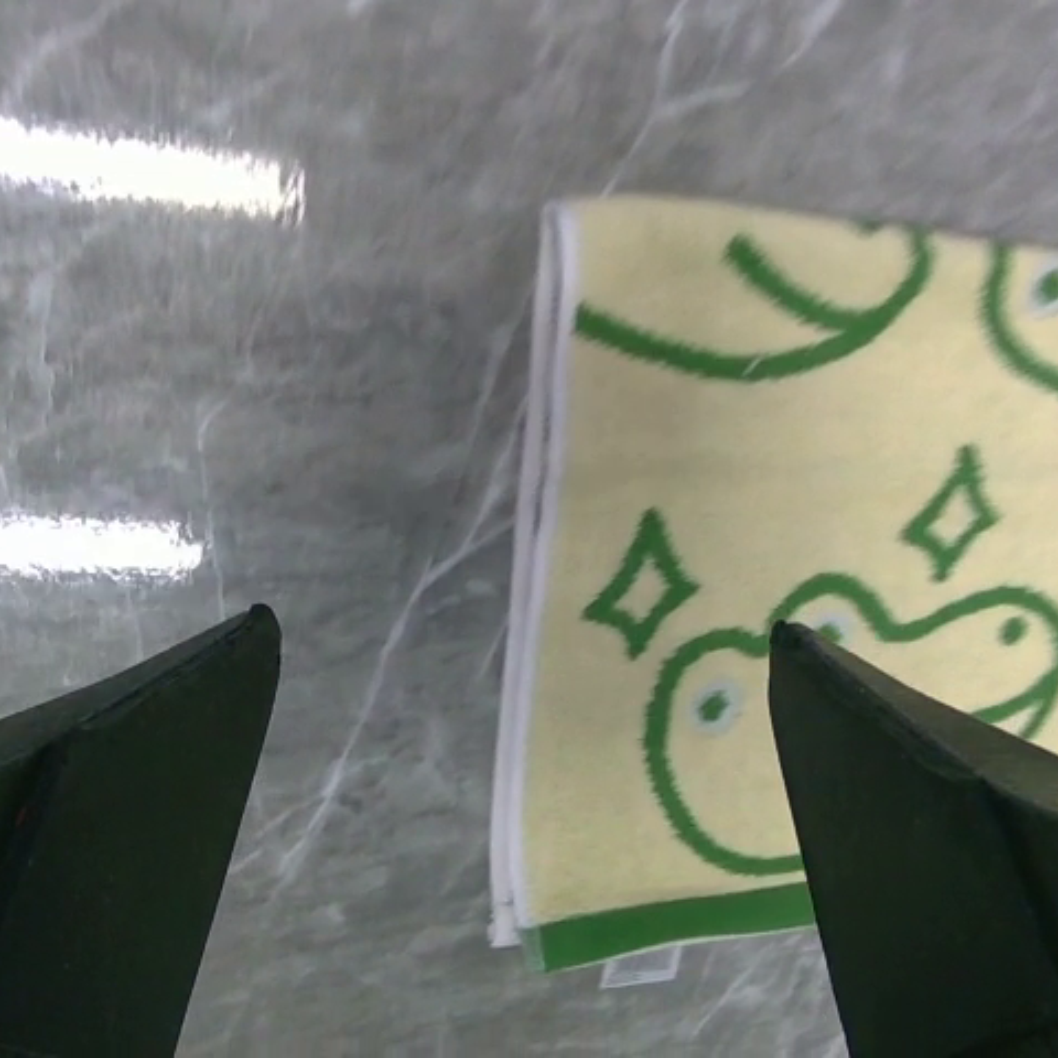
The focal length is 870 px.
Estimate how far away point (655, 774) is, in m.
0.294
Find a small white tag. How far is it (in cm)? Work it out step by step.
Location: (662, 959)
Edge pixels: (603, 973), (677, 962)
Apparent size = sqrt((677 - 603)^2 + (973 - 962)^2) = 75 px
Physical size ≈ 2.9 cm
Depth = focal length * physical size / apparent size = 870 * 2.9 / 75 = 33.6 cm
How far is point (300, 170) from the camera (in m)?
0.216
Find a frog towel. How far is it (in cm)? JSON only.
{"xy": [898, 439], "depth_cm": 27.9}
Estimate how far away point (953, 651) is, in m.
0.312
